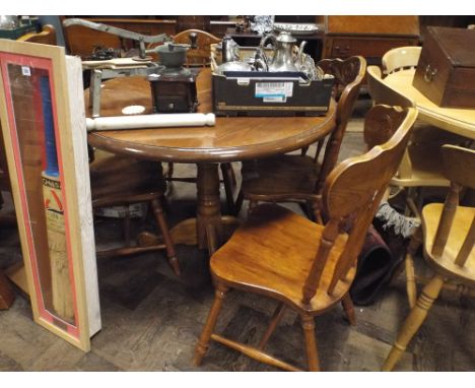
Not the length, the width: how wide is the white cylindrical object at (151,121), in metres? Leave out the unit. 0.044
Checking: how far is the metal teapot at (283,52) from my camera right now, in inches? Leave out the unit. 82.7
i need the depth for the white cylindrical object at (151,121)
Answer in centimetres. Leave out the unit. 192.9
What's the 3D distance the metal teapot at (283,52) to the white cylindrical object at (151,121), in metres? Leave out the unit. 0.598
